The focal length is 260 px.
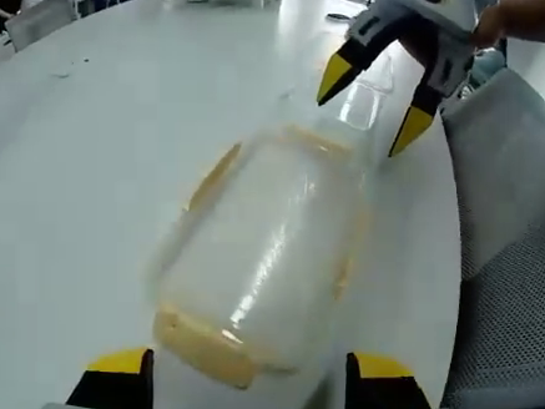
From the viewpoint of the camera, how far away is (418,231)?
0.204 metres

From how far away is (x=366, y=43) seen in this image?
0.182 m

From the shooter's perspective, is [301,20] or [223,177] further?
[301,20]

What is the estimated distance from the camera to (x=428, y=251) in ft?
0.635

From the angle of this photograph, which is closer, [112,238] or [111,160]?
[112,238]

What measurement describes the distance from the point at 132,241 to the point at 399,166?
253 mm

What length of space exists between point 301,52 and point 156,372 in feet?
1.549

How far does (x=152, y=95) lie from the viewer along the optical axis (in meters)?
0.266

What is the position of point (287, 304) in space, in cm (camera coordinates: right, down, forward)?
(1.0, 6.0, 15.1)

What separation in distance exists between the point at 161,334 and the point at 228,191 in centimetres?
11.1

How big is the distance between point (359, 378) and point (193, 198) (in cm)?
15.3

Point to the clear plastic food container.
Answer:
(263, 255)

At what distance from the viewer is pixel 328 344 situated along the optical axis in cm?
13.9

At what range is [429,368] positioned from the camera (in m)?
0.134

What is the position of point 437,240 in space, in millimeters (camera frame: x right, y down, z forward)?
(148, 28, 202)

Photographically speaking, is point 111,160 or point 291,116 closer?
point 111,160

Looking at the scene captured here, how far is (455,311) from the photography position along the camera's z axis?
0.164 metres

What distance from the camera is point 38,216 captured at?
0.155 metres
